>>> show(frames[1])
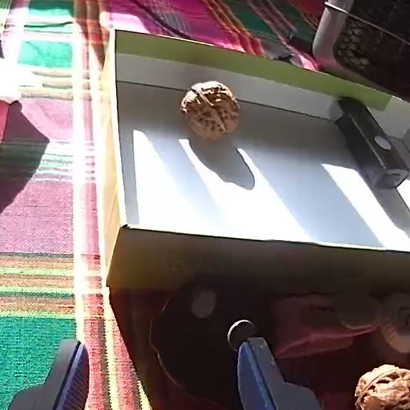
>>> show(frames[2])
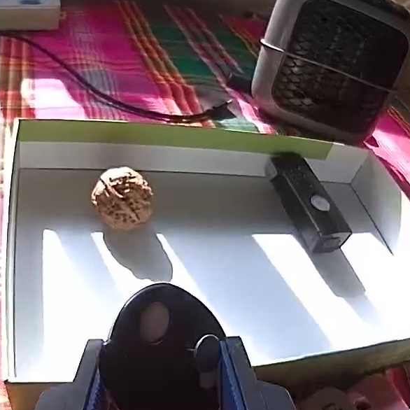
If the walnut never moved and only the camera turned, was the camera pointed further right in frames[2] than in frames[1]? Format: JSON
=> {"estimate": "yes"}
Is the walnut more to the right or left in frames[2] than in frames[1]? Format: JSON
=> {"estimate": "left"}
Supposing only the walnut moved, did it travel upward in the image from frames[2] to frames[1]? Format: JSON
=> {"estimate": "yes"}
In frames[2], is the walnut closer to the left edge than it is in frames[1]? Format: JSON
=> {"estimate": "yes"}
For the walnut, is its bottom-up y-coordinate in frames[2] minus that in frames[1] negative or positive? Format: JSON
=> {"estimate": "negative"}
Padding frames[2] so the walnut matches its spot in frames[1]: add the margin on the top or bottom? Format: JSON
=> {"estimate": "bottom"}
